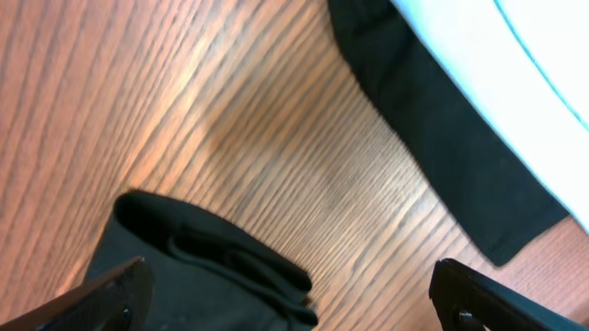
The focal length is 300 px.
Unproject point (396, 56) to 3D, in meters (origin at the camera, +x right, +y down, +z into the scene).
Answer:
(0.058, -0.060, 0.165)

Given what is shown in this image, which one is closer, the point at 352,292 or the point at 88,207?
the point at 88,207

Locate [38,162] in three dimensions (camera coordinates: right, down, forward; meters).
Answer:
(-0.158, -0.001, 0.184)

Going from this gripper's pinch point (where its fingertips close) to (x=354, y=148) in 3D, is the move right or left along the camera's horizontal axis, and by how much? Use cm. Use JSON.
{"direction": "right", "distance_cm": 3.9}

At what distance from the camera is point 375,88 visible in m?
0.171

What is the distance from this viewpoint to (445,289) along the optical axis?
8.7 cm

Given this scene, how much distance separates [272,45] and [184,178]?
3.85 inches

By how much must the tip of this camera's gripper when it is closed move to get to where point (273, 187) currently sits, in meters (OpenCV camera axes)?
(-0.011, -0.020, 0.098)

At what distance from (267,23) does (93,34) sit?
9.5cm

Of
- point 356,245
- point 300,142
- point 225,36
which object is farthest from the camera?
point 356,245

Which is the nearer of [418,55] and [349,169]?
[418,55]

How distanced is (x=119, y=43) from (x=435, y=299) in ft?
0.626

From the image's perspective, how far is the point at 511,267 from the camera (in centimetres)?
21.8

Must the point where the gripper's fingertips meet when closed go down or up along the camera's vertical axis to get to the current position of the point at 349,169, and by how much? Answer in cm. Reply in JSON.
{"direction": "up", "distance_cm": 3.2}

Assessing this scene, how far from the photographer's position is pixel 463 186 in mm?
194

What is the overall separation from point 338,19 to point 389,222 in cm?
13.2

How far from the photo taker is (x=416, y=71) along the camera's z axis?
168 millimetres

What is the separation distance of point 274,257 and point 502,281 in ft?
0.565

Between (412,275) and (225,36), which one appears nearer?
(225,36)

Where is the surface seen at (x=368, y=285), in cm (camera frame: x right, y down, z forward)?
(5.7, 9.0, 22.1)

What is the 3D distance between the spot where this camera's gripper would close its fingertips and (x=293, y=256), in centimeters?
12.0

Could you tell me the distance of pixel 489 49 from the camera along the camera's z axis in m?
0.165

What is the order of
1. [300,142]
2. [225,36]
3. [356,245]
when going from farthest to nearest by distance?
1. [356,245]
2. [300,142]
3. [225,36]

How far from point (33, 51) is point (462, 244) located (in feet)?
0.963

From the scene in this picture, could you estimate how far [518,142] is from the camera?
0.184m

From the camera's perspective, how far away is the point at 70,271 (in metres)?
0.211

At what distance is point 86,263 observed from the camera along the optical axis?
0.209m
